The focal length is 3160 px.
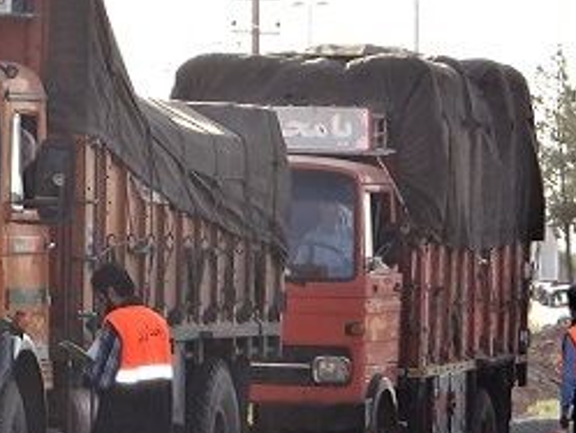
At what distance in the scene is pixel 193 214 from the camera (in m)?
20.2

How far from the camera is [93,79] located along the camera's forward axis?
683 inches

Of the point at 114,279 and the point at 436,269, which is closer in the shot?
the point at 114,279

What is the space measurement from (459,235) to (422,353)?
63.6 inches

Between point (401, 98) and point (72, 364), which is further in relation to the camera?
point (401, 98)

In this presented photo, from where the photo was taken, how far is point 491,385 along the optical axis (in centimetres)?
2849

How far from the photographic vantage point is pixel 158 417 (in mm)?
16020

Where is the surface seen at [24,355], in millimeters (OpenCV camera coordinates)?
(-1350, 711, 16133)

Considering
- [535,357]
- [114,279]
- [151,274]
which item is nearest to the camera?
[114,279]

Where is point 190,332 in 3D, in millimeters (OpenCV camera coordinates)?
(-602, 717, 19563)

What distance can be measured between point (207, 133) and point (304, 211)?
2.89 m

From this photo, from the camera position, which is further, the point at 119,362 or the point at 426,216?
the point at 426,216

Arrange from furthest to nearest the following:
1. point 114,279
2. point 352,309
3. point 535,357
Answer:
point 535,357, point 352,309, point 114,279

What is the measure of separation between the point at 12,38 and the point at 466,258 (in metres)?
10.3

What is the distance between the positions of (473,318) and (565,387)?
4417mm

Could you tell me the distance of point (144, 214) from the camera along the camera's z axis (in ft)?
62.1

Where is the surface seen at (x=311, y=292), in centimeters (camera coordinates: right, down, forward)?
(17, 57, 2343)

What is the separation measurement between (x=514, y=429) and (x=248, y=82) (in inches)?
508

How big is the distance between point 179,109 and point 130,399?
587 centimetres

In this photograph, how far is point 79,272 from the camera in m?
17.3

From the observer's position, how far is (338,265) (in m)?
23.4

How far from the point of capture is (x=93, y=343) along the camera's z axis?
1635 cm

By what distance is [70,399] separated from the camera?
17.4 m
